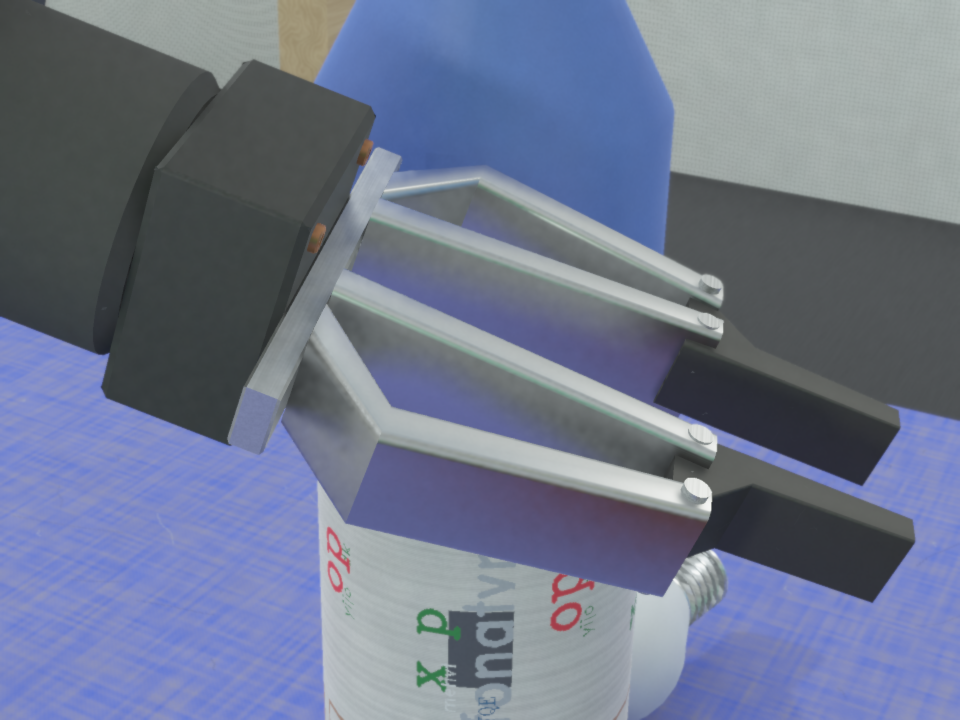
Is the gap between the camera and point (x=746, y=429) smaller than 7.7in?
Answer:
No
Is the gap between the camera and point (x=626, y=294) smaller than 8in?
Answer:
No
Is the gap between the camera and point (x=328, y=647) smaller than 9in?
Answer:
No
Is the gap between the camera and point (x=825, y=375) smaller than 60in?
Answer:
No
